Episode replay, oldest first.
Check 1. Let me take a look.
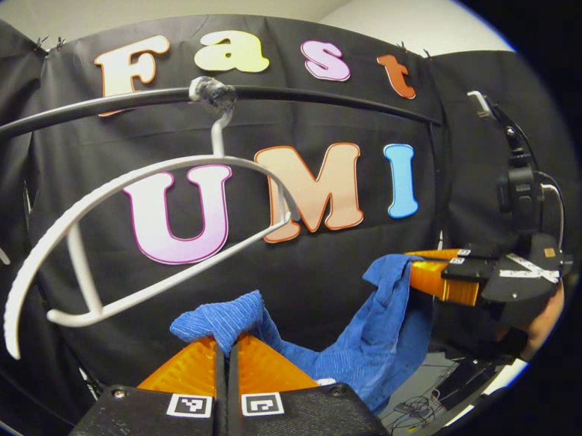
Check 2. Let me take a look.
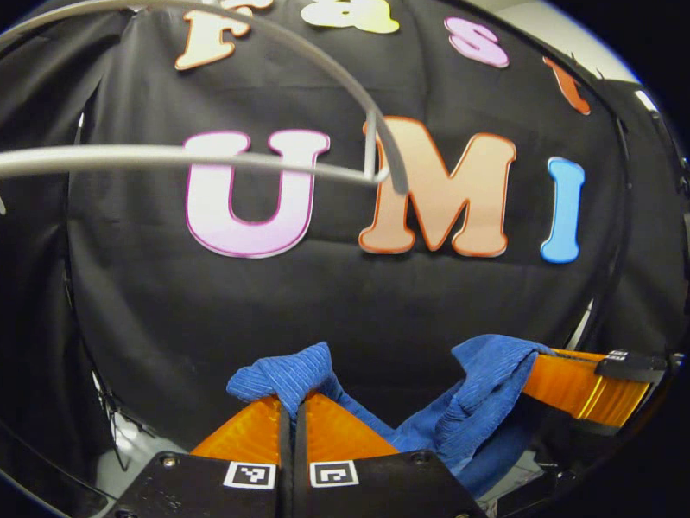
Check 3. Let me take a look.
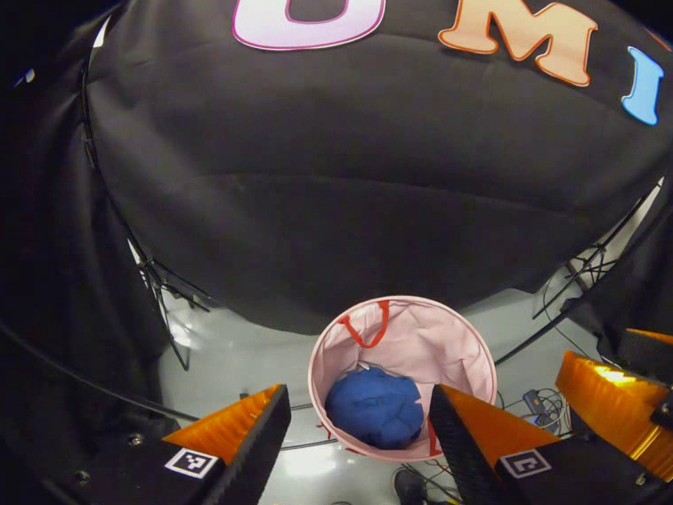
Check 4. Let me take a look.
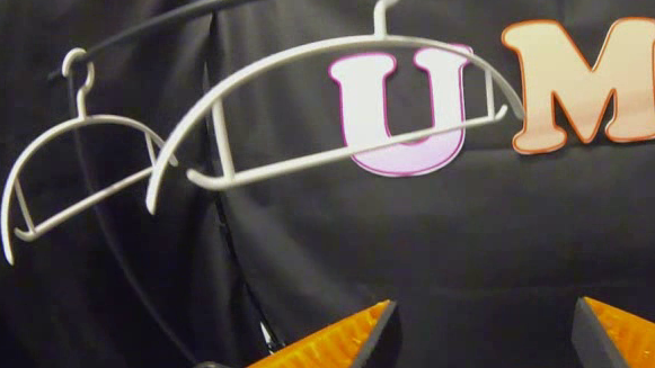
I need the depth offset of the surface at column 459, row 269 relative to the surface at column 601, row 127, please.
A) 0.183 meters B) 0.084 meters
A)
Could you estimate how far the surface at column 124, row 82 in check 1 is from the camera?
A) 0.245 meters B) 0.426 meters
B)
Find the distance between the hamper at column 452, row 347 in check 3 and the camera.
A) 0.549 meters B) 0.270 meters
A)
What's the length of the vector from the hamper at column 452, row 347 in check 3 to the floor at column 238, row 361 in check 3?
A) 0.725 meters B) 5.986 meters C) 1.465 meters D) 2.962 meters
A)
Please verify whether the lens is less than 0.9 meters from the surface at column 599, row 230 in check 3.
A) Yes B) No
A)
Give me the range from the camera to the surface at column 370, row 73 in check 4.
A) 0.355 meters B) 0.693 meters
B)
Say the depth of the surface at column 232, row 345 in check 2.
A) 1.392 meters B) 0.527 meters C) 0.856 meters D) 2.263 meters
B)
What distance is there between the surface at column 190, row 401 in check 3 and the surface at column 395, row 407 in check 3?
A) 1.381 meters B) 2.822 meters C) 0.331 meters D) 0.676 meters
D)
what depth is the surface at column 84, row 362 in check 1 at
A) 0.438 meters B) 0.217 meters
A)
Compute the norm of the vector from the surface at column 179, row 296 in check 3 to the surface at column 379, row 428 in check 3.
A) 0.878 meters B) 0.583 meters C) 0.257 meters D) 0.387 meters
A)
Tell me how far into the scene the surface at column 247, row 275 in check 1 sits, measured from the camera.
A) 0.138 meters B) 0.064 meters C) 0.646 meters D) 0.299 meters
C)
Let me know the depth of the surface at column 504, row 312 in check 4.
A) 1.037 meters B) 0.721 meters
B)
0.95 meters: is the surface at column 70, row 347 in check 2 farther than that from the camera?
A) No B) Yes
A)
